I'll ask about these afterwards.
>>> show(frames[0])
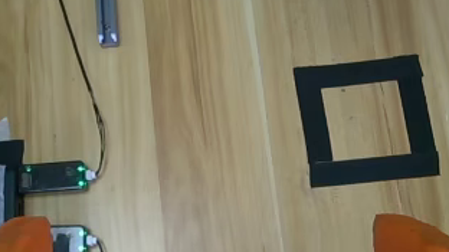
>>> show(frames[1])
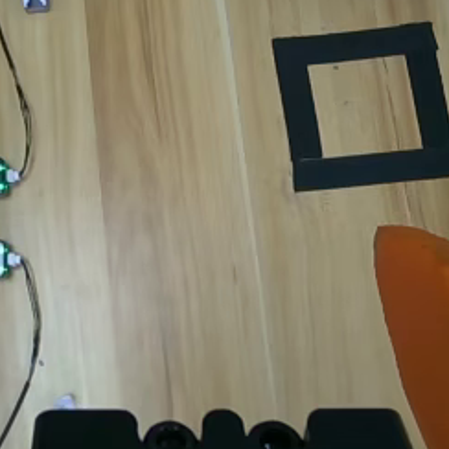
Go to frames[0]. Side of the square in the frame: right.
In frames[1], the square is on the right.
